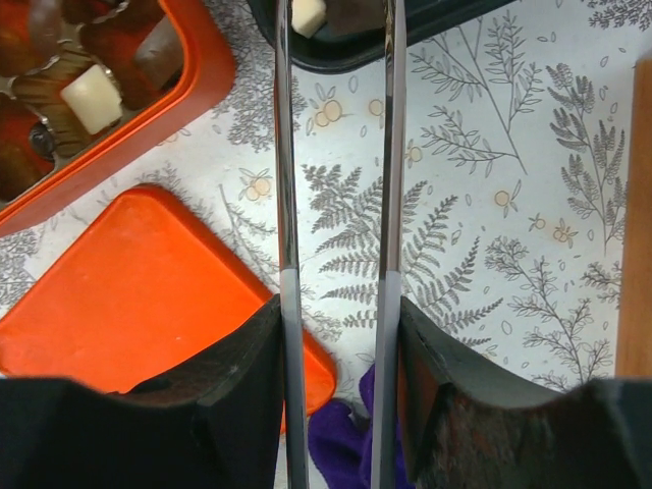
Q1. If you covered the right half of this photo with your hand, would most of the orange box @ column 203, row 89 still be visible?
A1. yes

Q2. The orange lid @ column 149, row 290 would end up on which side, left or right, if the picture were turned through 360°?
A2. left

